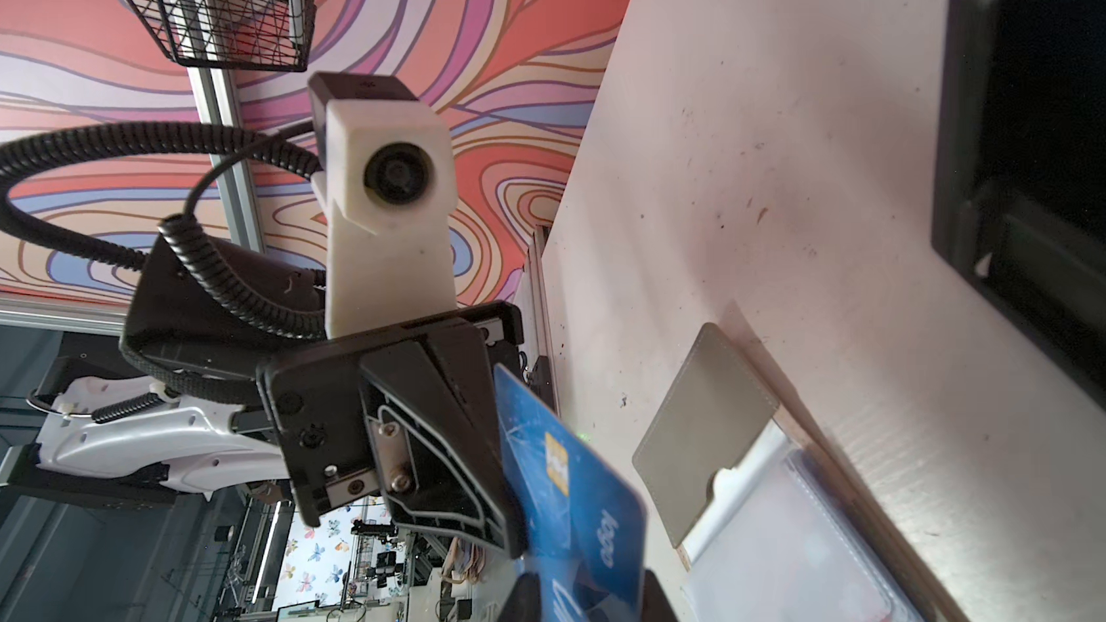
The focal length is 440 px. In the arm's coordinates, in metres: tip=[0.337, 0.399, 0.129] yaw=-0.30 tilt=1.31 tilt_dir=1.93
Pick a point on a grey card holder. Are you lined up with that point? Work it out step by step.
Grey card holder: at (701, 434)
Where the gripper would land if lowered vertically: (590, 595)
Offset right in the picture ≈ -0.089 m (measured in the arm's xy plane; from this camera angle, the point appears right of the landing spot)
Offset up in the picture ≈ 0.059 m
Picture right, in the arm's axes = (cos(yaw), sin(yaw)) = (cos(-0.30), sin(-0.30)) = (0.955, -0.296)
Picture up, in the arm's axes = (-sin(yaw), cos(yaw)) = (0.296, 0.955)
Move = offset right × picture right + offset up × picture up = -0.089 × (0.955, -0.296) + 0.059 × (0.296, 0.955) = (-0.068, 0.083) m
New position = tip + move = (0.337, 0.399) + (-0.068, 0.083) = (0.269, 0.482) m
Distance to move = √((-0.068)² + 0.083²) = 0.107 m
Lined up (within 0.02 m)? 0.107 ≥ 0.02, so no
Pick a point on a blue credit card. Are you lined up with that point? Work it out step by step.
Blue credit card: at (578, 495)
Where the gripper would land if lowered vertically: (590, 595)
Offset right in the picture ≈ 0.013 m (measured in the arm's xy plane; from this camera angle, the point appears left of the landing spot)
Offset up in the picture ≈ 0.018 m
Picture right, in the arm's axes = (cos(yaw), sin(yaw)) = (cos(-0.30), sin(-0.30)) = (0.955, -0.296)
Picture up, in the arm's axes = (-sin(yaw), cos(yaw)) = (0.296, 0.955)
Move = offset right × picture right + offset up × picture up = 0.013 × (0.955, -0.296) + 0.018 × (0.296, 0.955) = (0.018, 0.013) m
New position = tip + move = (0.337, 0.399) + (0.018, 0.013) = (0.355, 0.412) m
Distance to move = √(0.018² + 0.013²) = 0.022 m
Lined up (within 0.02 m)? 0.022 ≥ 0.02, so no
